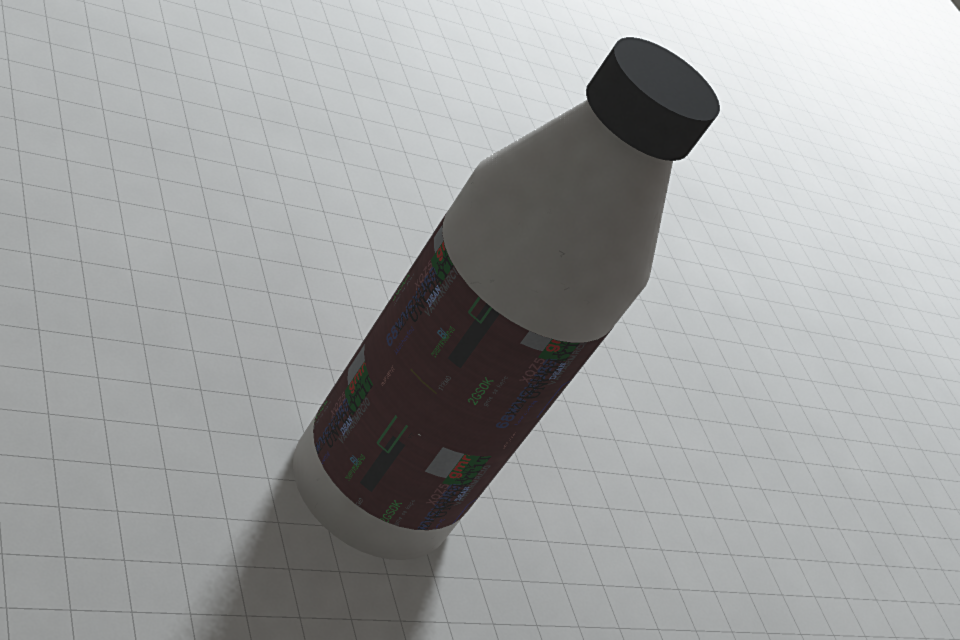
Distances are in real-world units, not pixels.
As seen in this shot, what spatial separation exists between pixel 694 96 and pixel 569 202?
0.039m

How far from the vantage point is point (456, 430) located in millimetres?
385

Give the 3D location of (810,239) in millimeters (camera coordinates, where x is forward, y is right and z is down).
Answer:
(703, 161, -39)

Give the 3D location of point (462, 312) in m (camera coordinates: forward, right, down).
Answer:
(0.366, -0.004, -0.002)

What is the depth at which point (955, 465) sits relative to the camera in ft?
2.034

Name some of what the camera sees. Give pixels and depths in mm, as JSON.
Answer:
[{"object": "bottle", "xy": [502, 308], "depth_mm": 360}]

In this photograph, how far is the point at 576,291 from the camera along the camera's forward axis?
1.162ft

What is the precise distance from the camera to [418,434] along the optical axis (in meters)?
0.388

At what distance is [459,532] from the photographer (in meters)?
0.443

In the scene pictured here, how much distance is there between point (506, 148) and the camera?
1.207ft

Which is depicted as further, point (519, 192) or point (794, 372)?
point (794, 372)

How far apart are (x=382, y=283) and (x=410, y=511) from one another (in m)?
0.125

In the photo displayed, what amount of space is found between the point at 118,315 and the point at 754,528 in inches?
9.30

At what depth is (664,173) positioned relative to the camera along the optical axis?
0.353 meters

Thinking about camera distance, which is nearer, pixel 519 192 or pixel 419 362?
pixel 519 192

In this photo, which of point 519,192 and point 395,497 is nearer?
point 519,192

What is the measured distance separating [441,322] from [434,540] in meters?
0.083

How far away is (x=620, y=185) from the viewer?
1.138 feet
